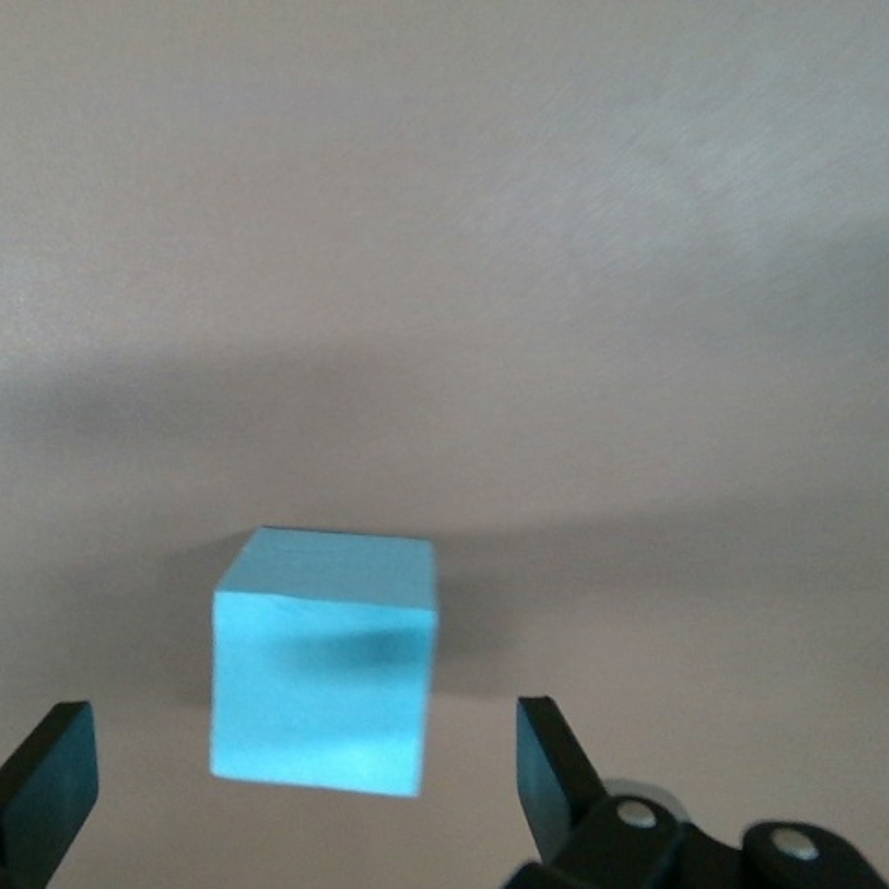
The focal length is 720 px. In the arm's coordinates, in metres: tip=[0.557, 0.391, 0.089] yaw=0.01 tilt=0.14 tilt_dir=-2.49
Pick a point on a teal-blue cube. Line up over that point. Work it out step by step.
Teal-blue cube: pixel (323, 615)
Spot straight below the gripper: (328, 636)
Gap right in the image ≈ -0.002 m
Gap up in the image ≈ 0.006 m
Image right, in the arm's axes = (cos(yaw), sin(yaw)) = (cos(0.01), sin(0.01)) = (1.000, 0.010)
Image up, in the arm's axes = (-sin(yaw), cos(yaw)) = (-0.010, 1.000)
Move = gap right * image right + gap up * image up = -0.002 * (1.000, 0.010) + 0.006 * (-0.010, 1.000) = (-0.002, 0.006) m
Goal = tip + move = (0.557, 0.391) + (-0.002, 0.006) = (0.555, 0.397) m
Length of the move = sqrt((-0.002)^2 + 0.006^2) = 0.006 m
Lined up already (within 0.02 m)? 0.006 < 0.02, so yes
